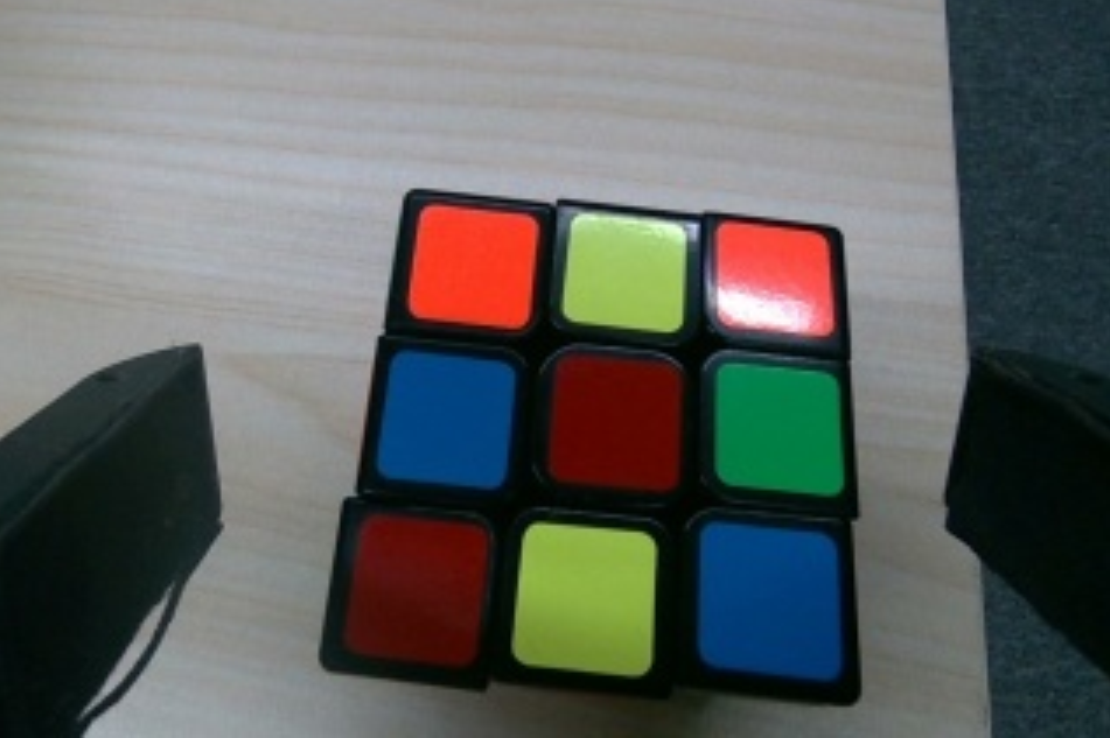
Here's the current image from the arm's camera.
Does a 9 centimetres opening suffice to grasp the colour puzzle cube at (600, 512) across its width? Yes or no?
yes

